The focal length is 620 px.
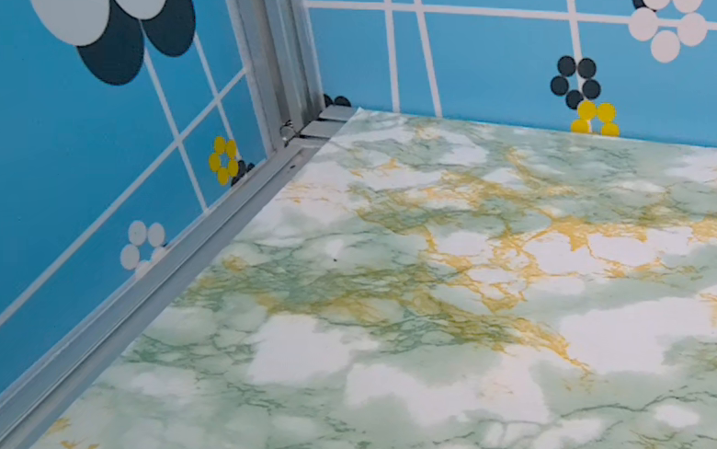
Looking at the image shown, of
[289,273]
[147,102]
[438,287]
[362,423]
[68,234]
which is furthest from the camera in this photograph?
[147,102]

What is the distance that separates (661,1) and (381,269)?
261 millimetres

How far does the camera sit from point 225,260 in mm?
349

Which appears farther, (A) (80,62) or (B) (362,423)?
(A) (80,62)

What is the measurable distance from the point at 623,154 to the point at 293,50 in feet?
0.829

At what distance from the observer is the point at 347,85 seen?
20.47 inches

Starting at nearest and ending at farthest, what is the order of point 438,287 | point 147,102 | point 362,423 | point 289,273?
point 362,423, point 438,287, point 289,273, point 147,102

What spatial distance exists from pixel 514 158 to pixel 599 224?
0.089m

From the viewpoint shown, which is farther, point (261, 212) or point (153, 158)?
point (153, 158)

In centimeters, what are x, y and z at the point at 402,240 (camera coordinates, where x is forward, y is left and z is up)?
(34.5, -2.5, -0.8)

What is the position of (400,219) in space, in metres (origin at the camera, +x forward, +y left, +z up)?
(0.364, -0.026, 0.003)

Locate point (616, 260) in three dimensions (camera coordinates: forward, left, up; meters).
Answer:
(0.303, -0.133, -0.015)

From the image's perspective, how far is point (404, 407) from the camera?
0.822 ft

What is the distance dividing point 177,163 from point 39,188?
0.306ft

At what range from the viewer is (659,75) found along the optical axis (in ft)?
1.379

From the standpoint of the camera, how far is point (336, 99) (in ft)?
1.739

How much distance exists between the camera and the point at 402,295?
30.8cm

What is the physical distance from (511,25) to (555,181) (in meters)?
0.129

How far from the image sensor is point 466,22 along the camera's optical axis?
0.461m

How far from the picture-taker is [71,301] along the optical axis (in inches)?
15.13

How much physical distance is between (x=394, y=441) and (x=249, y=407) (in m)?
0.062

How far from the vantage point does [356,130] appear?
0.466 m
